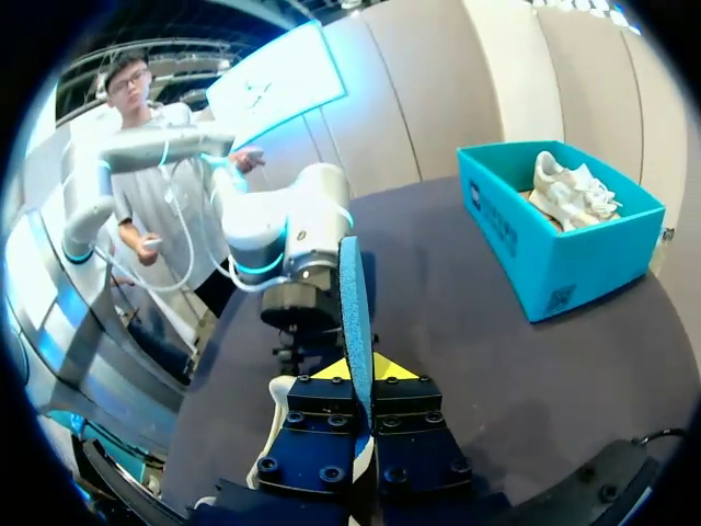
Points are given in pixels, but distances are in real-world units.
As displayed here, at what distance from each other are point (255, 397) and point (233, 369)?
95 millimetres

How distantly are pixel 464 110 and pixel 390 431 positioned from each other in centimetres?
180.9

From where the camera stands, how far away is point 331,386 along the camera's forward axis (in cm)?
8.3

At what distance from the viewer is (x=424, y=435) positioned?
6.1cm

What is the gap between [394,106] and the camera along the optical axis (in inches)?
53.66

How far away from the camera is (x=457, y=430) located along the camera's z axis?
0.191 metres

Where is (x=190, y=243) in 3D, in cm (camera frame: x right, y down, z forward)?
(-42.8, -6.3, 44.3)

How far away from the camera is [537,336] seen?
230 mm

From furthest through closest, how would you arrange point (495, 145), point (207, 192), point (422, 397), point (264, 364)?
point (207, 192) > point (495, 145) > point (264, 364) > point (422, 397)

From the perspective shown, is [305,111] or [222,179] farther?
[305,111]

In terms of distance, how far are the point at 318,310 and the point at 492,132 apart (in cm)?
179.2

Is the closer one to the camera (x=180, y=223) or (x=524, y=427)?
(x=524, y=427)

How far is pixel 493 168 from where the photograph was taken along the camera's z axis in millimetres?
449

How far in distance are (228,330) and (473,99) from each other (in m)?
1.849

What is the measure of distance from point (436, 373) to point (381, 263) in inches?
9.87

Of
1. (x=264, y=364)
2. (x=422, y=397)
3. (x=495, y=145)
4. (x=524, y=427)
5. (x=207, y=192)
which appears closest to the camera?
(x=422, y=397)

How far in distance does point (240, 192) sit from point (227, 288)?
0.375 metres

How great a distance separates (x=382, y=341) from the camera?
0.318 metres

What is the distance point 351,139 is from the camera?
62.74 inches

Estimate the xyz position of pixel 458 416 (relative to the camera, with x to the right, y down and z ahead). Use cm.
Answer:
(10.3, 16.3, 20.3)

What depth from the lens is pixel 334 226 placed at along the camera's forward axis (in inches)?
11.80

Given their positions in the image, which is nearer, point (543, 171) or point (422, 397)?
point (422, 397)

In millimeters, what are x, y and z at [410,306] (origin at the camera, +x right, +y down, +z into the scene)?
(69, 57, 351)
